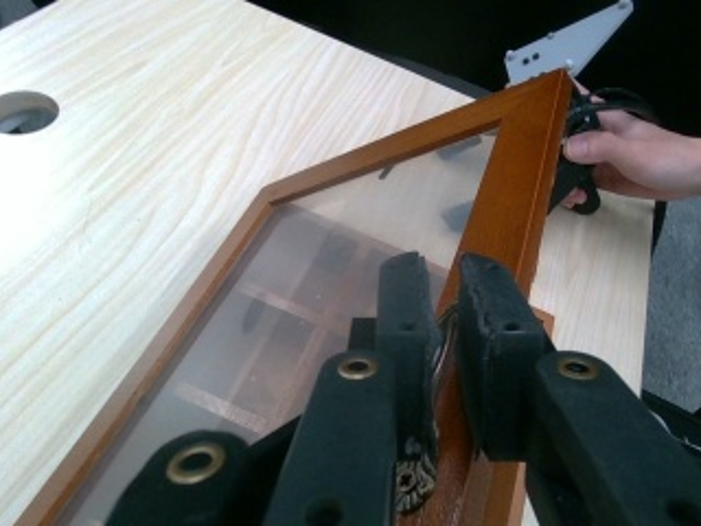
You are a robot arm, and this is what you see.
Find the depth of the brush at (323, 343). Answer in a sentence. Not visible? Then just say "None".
None
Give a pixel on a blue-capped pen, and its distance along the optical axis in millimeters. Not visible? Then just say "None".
None
Judging from the image, how far is the spot at pixel (101, 415) from the small brass fitting at (419, 483)? Tell me briefly. Not visible? Then just say "None".
approx 243 mm
